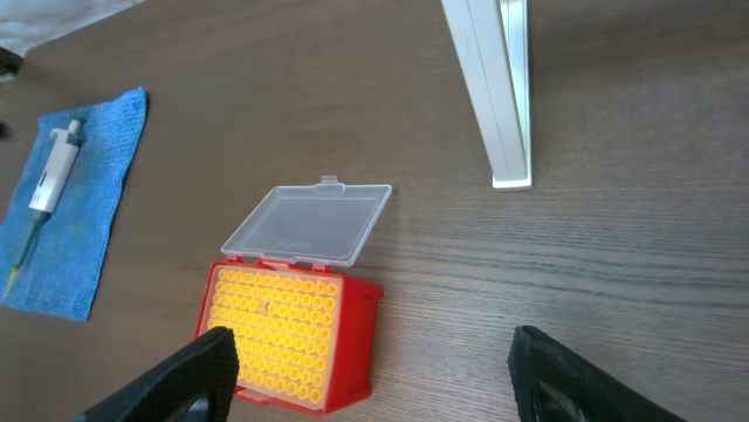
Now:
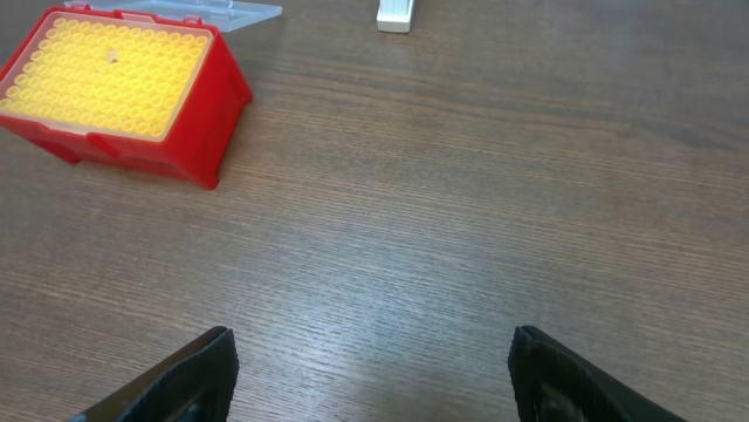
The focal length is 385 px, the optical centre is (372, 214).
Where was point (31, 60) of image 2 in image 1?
[210, 316]
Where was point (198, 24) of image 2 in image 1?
[326, 271]
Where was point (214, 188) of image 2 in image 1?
[369, 396]
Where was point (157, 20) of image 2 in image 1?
[292, 268]
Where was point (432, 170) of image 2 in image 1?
hidden
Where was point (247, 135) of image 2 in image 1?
[386, 335]
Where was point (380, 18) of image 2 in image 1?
[497, 185]
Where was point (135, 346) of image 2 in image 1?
out of view
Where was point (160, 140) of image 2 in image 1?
[320, 407]
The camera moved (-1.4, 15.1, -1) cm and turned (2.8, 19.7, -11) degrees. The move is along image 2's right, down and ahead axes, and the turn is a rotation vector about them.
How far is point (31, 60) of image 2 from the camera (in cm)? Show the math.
Match in image 1: (210, 316)
Lens distortion: small
Without the rotation = (210, 316) rotated by (-2.8, -19.7, 11) degrees = (-11, 309)
Shift in y = 309 - 60 = 249 px
Pixels from centre = 309 - 214 = 95 px
Depth = (focal length * move down - pixels from centre * move ahead) / shift = (385 * 15.1 - 95 * (-1)) / 249 = (5813.5 - (-95)) / 249 = 5908.5 / 249 = 23.7 cm
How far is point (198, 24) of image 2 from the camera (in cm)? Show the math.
Match in image 1: (326, 271)
Lens distortion: small
Without the rotation = (326, 271) rotated by (-2.8, -19.7, 11) degrees = (166, 273)
Shift in y = 273 - 24 = 249 px
Pixels from centre = 273 - 214 = 59 px
Depth = (focal length * move down - pixels from centre * move ahead) / shift = (385 * 15.1 - 59 * (-1)) / 249 = (5813.5 - (-59)) / 249 = 5872.5 / 249 = 23.6 cm
